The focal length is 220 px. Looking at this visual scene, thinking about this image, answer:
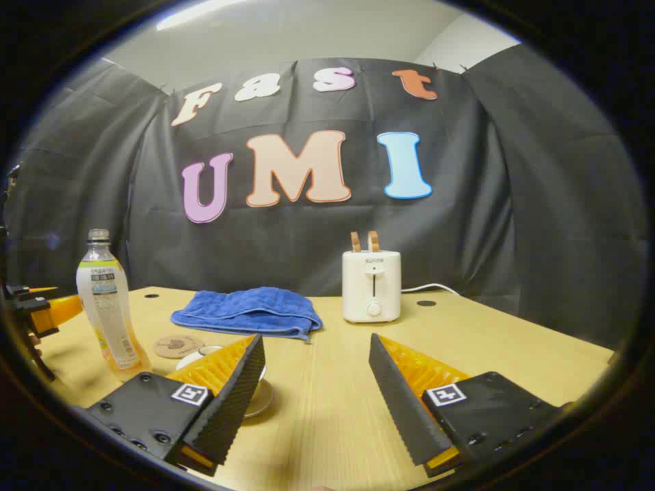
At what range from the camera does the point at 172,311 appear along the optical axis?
43.7 centimetres

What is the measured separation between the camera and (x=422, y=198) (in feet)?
2.193

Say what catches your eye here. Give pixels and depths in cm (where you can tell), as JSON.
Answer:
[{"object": "round coaster", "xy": [178, 346], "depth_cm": 25.1}, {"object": "bottle", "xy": [108, 307]}, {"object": "white toaster", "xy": [371, 285], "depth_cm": 41.0}, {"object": "cloth", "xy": [248, 311], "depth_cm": 39.0}]

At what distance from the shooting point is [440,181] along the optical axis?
64.5 centimetres

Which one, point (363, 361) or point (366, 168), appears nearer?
point (363, 361)

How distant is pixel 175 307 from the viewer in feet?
1.564

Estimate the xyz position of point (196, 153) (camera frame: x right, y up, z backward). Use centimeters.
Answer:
(-59.4, 48.2, -79.5)

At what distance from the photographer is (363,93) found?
74.8cm

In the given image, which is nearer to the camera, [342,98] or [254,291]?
[254,291]

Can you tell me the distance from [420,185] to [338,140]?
358 mm

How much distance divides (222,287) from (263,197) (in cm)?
41.8

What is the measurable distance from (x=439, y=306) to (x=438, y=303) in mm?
30

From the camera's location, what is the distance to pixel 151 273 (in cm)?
76.2

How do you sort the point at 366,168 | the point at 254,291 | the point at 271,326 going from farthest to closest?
the point at 366,168
the point at 254,291
the point at 271,326

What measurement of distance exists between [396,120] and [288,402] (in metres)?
0.979

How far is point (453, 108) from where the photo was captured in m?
0.638

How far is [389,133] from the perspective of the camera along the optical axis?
0.711m

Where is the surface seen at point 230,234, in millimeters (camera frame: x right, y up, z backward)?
(-360, 49, -763)
